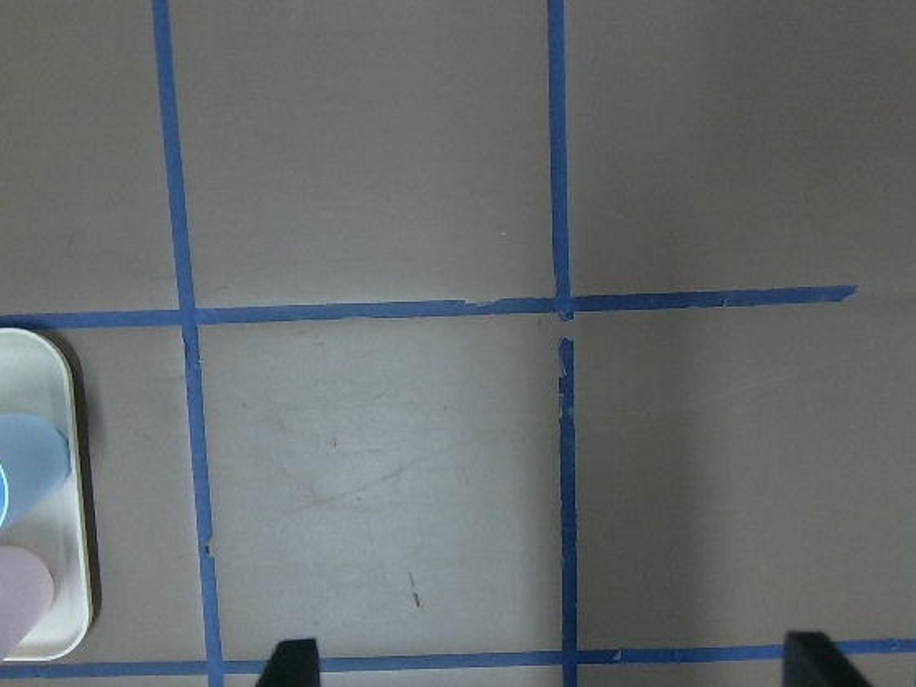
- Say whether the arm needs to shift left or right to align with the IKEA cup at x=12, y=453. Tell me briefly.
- Left, no doubt.
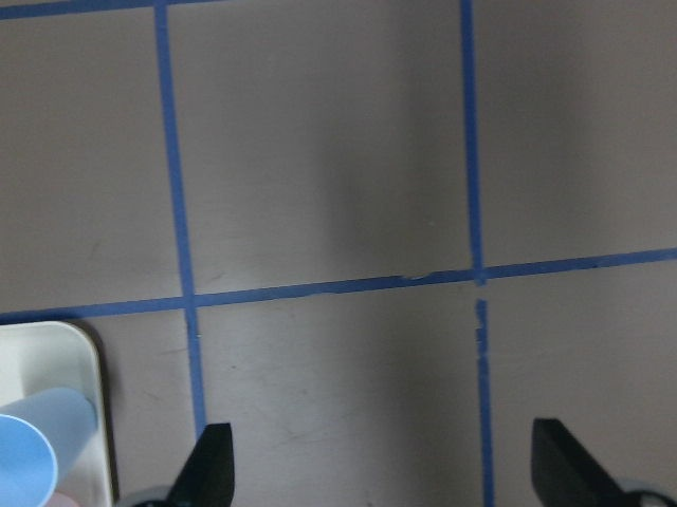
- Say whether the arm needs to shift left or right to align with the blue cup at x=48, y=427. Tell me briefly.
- Left, no doubt.
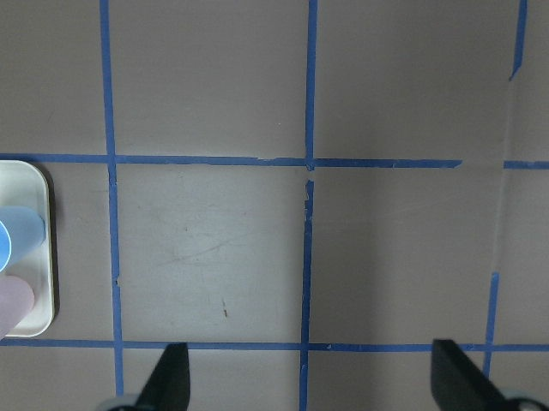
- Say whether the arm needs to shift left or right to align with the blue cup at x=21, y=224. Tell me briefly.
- Left, no doubt.
